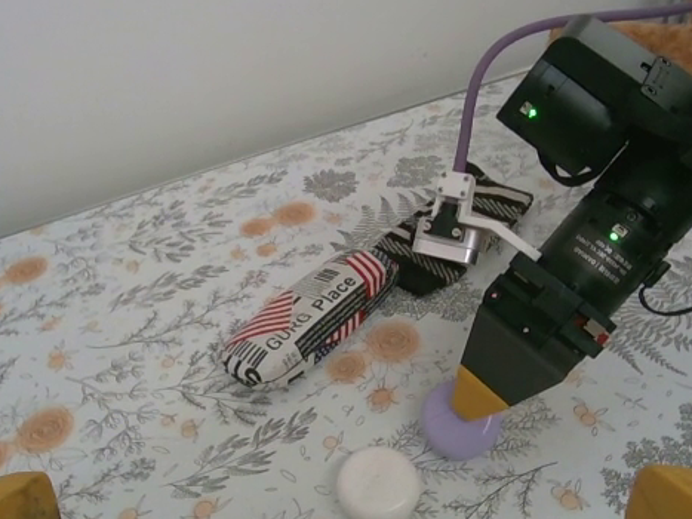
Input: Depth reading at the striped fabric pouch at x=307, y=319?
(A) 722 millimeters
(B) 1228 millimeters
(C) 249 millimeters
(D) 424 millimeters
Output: D
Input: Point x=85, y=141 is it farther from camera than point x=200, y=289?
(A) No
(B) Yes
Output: B
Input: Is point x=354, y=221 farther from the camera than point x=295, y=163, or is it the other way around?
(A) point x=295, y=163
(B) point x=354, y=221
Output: A
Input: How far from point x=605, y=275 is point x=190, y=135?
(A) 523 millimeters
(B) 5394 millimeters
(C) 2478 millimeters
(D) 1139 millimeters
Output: A
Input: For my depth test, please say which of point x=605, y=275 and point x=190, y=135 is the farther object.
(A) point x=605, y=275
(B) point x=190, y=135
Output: B
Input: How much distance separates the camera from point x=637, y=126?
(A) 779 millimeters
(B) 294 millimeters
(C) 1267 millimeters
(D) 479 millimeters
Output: B
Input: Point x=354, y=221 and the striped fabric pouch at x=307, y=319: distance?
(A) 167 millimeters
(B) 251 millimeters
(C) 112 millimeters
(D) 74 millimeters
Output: A
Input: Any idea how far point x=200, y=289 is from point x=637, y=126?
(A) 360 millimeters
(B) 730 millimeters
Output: A
